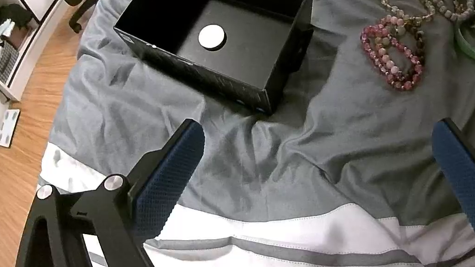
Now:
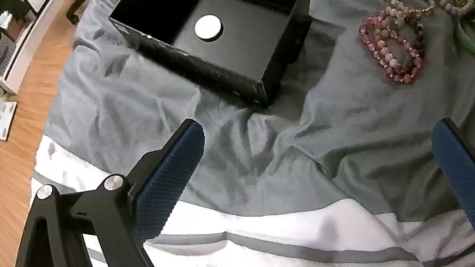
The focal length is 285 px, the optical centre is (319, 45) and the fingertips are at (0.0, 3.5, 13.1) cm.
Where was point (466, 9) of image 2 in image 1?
[466, 15]
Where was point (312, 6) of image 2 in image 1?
[313, 15]
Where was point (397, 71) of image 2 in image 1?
[398, 77]
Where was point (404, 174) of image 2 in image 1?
[405, 179]
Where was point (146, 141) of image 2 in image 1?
[151, 147]
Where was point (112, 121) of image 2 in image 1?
[117, 128]
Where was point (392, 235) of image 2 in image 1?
[394, 239]
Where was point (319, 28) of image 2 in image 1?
[321, 37]
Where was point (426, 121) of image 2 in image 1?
[427, 126]
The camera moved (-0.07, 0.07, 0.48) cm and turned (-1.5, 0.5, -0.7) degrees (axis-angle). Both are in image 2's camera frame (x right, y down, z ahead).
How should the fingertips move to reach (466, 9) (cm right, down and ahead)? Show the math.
Same point in image 1: (466, 15)
Lens distortion: too large to triangulate
Estimated depth: about 28.5 cm
Right of the camera: about 16.2 cm
Down from the camera: about -4.0 cm
Offset = (right, down, depth) - fingertips = (16.2, -4.0, 28.5) - (0.0, 3.5, 13.1) = (16.2, -7.5, 15.4) cm
Would the fingertips close on that exact spot? no
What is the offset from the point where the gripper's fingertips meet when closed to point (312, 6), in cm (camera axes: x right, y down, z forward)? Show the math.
Same point in image 1: (313, 15)
Lens distortion: small
Corrected for the turn = (313, 15) rotated by (1.5, -0.5, 0.7) degrees = (311, 7)
Parallax in x = 311 - 312 = -1 px, too small to triangulate
Estimated depth: about 31.6 cm
Right of the camera = (x - centre x) * depth / focal length = (312 - 319) * 31.6 / 285 = -0.8 cm
Down from the camera = (y - centre y) * depth / focal length = (6 - 45) * 31.6 / 285 = -4.3 cm
Offset = (right, down, depth) - fingertips = (-0.8, -4.3, 31.6) - (0.0, 3.5, 13.1) = (-0.8, -7.8, 18.5) cm
Would the fingertips close on that exact spot? no
